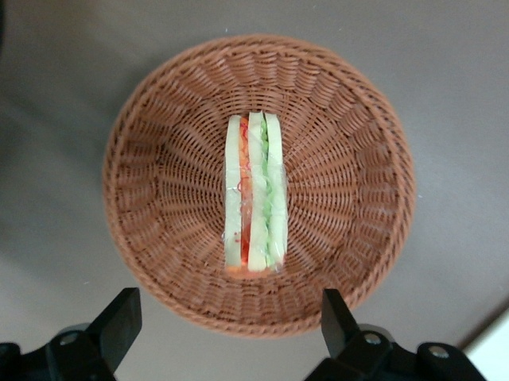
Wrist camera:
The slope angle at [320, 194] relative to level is 8°.
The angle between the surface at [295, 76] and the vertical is 28°.
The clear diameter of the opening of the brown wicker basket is 27.4 centimeters.
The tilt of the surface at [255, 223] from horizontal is 40°.
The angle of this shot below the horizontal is 77°.
